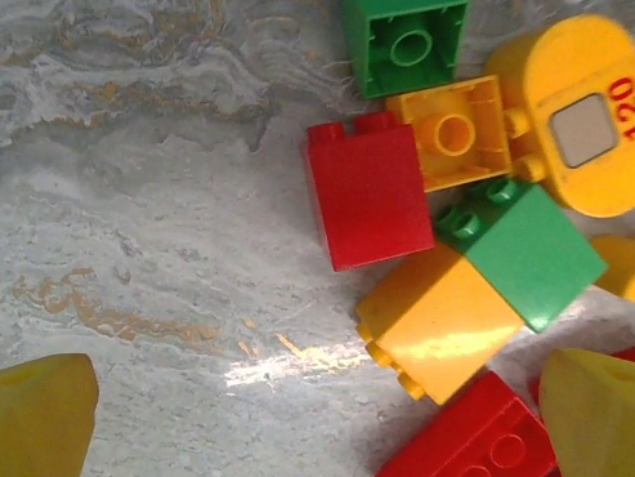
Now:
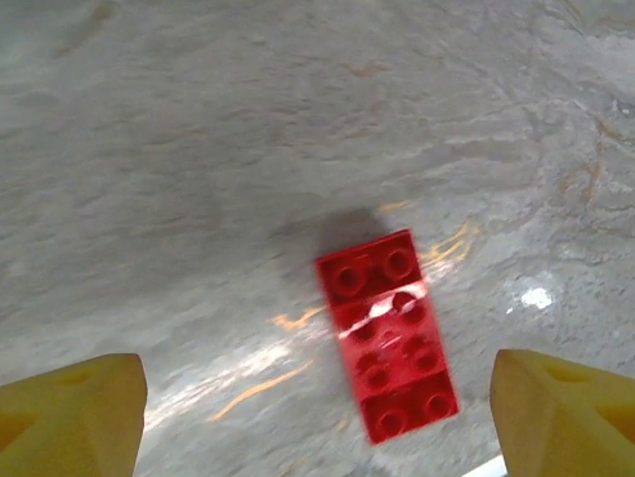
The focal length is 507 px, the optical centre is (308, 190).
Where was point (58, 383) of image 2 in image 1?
on the gripper
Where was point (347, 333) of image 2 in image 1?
out of view
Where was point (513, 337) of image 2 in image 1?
out of view
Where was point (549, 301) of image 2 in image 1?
out of view
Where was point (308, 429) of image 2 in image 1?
out of view
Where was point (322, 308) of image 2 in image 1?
out of view
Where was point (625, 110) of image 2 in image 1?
out of view
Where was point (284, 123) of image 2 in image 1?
out of view
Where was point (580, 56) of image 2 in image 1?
out of view
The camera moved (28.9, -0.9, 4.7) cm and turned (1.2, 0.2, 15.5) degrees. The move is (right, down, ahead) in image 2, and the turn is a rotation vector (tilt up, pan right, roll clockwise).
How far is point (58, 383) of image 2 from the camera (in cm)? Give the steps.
Same point in image 1: it moves with the camera, so can't triangulate
Estimated depth ≈ 7.8 cm
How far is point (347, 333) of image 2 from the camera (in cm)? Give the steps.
Same point in image 1: out of view, so can't triangulate
Estimated depth ≈ 15.7 cm
